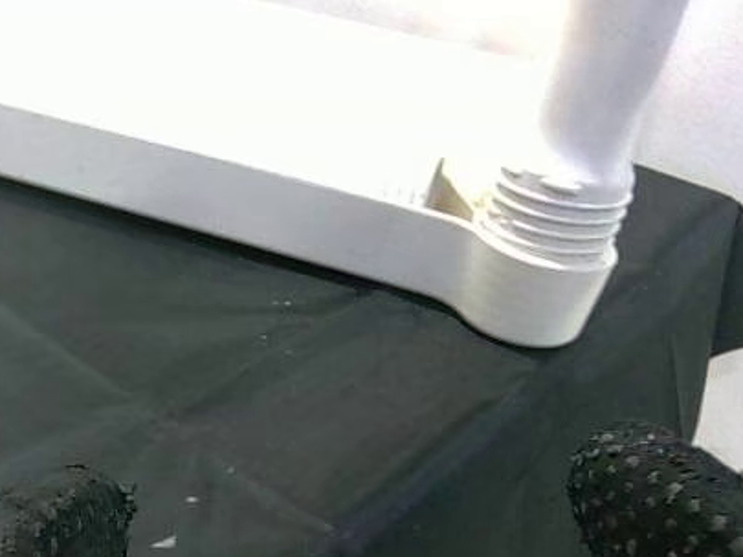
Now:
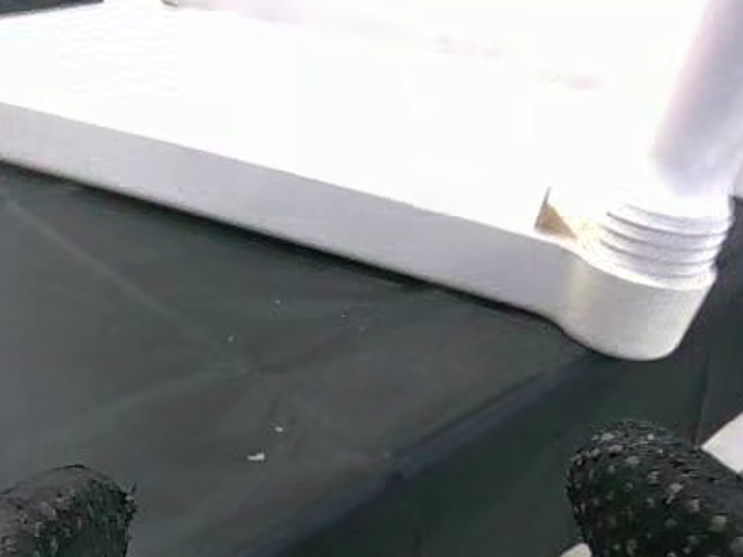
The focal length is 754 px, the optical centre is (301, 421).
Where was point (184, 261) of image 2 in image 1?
[65, 265]
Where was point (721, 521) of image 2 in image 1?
on the gripper
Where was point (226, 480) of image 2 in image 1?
out of view
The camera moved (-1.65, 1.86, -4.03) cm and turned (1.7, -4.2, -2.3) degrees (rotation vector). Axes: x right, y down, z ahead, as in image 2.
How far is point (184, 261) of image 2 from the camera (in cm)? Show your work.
Same point in image 1: (65, 265)
Lens distortion: small
With the camera's turn undone = (65, 265) rotated by (-1.7, 4.2, 2.3) degrees = (131, 283)
Parallax in x = 131 - 184 = -53 px
Pixels from centre = 131 - 301 = -170 px
Depth = (focal length * move right - pixels from centre * move ahead) / parallax = (754 * (-1.65) - (-170) * (-4.03)) / (-53) = (-1244.1 - 685.1) / (-53) = -1929.2 / (-53) = 36.4 cm
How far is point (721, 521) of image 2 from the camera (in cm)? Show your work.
Same point in image 1: it moves with the camera, so can't triangulate
Depth ≈ 7.3 cm
